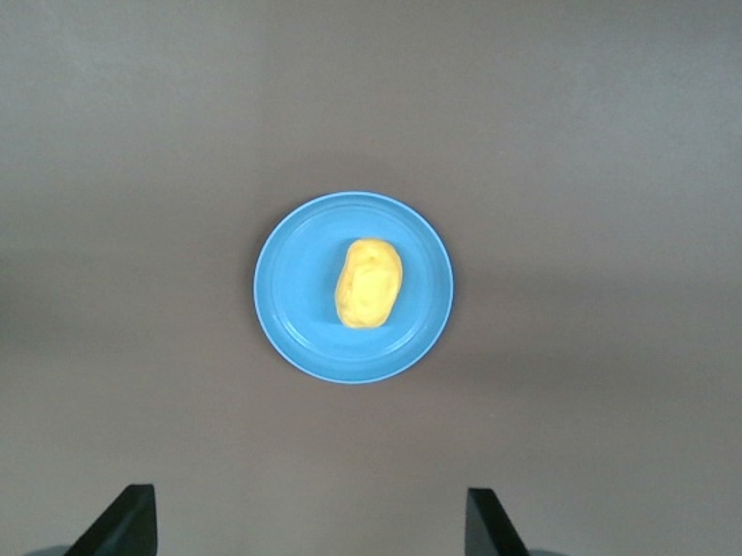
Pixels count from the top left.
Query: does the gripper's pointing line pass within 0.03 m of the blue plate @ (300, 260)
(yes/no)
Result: No
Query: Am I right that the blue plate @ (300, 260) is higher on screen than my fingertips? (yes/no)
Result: Yes
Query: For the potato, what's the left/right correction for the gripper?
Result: 0.031 m to the right
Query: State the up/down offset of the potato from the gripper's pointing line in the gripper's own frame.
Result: 0.046 m up
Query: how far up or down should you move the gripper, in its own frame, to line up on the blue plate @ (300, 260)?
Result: 0.063 m up
